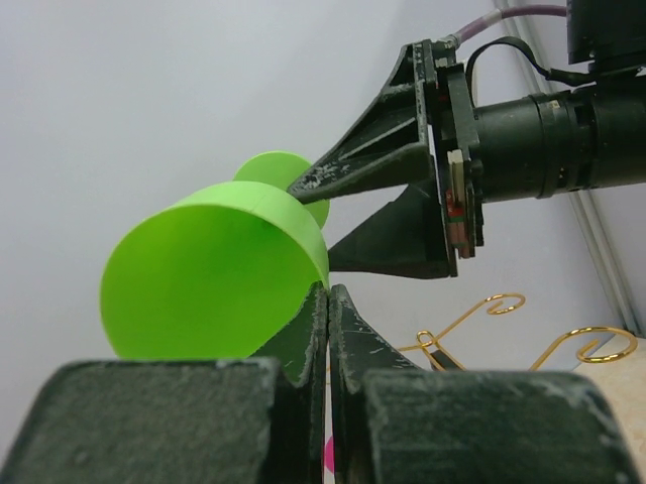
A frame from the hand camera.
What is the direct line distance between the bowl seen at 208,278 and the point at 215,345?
About 0.03 metres.
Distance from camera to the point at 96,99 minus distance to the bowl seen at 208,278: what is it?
The point at 96,99 sits 0.31 metres further back.
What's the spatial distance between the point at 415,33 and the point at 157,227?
approx 0.66 metres
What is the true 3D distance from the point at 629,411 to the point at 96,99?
Close to 0.86 metres.
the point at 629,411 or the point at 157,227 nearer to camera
The point at 157,227, by the look of it.
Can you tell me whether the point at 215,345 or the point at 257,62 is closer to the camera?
the point at 215,345
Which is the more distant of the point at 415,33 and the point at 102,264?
That's the point at 415,33.
